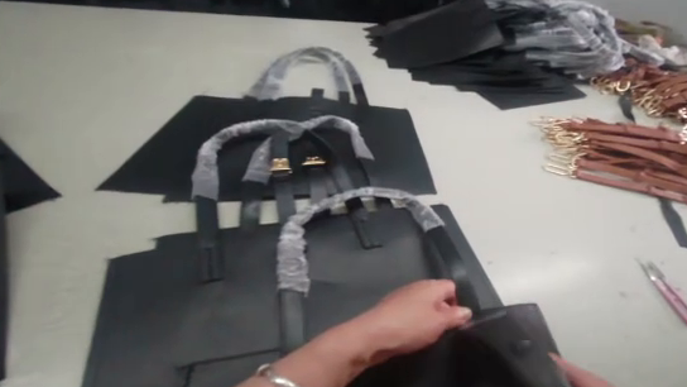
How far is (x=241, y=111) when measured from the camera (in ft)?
2.239

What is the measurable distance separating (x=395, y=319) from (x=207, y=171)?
1.185 ft

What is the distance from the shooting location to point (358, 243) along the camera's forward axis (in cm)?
48.3

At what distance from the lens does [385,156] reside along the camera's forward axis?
607 millimetres

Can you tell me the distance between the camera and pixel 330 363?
299 millimetres

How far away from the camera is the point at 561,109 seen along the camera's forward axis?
2.471ft

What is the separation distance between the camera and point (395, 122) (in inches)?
27.17

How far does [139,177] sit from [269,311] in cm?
28.6

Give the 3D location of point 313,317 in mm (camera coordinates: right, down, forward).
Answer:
(-22, 151, 415)

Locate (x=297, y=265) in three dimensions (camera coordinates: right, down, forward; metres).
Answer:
(-0.041, 0.095, 0.448)

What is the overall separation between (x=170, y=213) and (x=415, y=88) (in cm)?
54.6

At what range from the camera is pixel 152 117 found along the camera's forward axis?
0.680m

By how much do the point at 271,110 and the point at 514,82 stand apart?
0.538 meters

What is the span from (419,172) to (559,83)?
56.2 cm

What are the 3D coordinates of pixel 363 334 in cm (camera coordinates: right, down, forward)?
(1.8, 13.2, 30.9)

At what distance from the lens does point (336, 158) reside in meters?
0.577

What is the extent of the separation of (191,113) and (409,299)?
53.3cm

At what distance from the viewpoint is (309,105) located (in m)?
0.705
